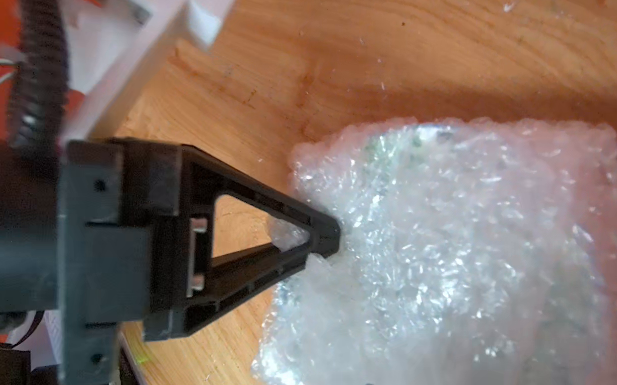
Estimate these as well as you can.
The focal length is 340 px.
I'd like the distance from the camera to the spot at column 466, row 42. Give it in inches. Format: JSON Answer: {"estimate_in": 7.6}
Depth to the spot at column 371, row 288, please. Give it in inches. Format: JSON Answer: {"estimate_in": 5.6}
Work out how far the spot at column 275, row 324 is from the camera's viewpoint. Give it in inches. Format: JSON Answer: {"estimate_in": 5.9}
Say the depth of the spot at column 548, row 268. Give it in inches. Format: JSON Answer: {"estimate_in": 3.9}
What's the distance from my viewpoint to the spot at column 450, row 259 in inches? Format: JSON Answer: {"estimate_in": 4.7}
For the log: distance between the spot at column 371, row 288 and the spot at column 466, row 42 in inches? Format: JSON Answer: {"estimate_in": 5.6}
Estimate the camera's range to the spot at column 448, row 310. Give it in inches. Format: JSON Answer: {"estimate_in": 4.6}
